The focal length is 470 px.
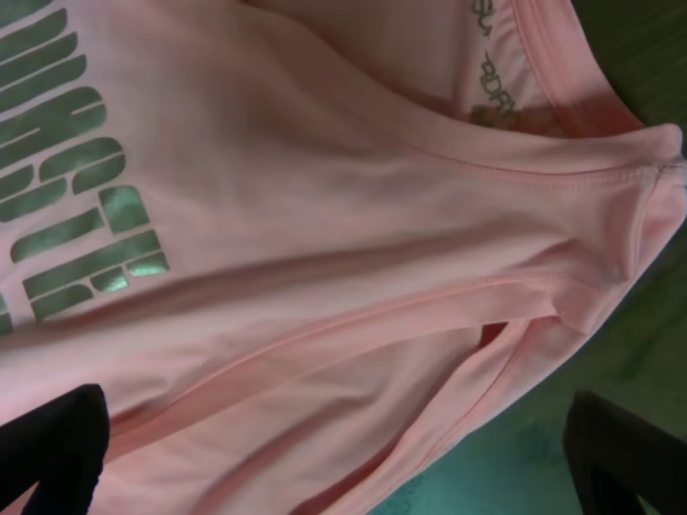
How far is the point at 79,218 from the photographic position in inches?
7.67

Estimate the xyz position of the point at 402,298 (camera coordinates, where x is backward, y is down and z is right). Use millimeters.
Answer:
(-198, 17, 25)

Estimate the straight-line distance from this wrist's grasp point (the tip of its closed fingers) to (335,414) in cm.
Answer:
11.6

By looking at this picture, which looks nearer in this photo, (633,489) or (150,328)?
(633,489)

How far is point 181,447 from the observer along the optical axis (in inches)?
8.05

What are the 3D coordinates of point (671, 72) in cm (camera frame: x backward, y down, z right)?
(-20.0, -8.0, 14.1)

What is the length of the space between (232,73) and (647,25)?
17.8 centimetres

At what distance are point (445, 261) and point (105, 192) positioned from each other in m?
0.147

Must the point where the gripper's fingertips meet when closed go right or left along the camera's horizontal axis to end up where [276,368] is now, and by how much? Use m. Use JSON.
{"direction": "left", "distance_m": 0.027}

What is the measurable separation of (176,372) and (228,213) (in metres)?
0.073

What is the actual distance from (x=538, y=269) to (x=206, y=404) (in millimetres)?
155

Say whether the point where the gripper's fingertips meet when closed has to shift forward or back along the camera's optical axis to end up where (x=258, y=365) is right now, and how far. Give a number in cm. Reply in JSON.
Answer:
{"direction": "forward", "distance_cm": 10.6}

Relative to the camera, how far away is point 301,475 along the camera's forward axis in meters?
0.207

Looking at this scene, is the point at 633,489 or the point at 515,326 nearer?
the point at 633,489

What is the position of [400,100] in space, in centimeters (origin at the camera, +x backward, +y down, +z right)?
(-19.5, -6.6, 2.4)

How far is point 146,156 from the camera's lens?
194 mm

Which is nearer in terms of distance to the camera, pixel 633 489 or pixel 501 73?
pixel 633 489

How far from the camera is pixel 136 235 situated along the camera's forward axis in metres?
0.196

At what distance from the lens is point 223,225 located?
0.197 metres

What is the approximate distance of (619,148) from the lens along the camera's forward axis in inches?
7.45

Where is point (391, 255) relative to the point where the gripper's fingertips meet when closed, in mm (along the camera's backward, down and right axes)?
(-102, -35, 22)

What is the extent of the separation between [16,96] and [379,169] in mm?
156

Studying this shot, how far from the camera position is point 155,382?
0.201 meters

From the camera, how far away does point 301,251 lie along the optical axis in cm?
19.8

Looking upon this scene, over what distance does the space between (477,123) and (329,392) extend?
5.21 inches
